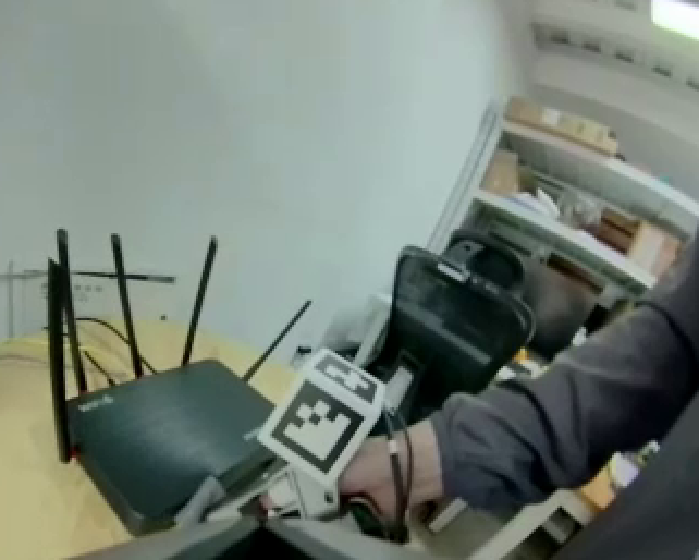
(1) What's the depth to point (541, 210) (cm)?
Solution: 163.5cm.
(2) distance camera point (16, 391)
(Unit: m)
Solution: 0.247m.
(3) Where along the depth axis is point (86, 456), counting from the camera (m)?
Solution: 0.205m.
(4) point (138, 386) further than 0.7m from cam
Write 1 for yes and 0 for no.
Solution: 0
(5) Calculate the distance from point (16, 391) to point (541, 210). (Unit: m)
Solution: 1.980m.
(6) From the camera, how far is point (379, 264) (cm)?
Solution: 131.3cm.
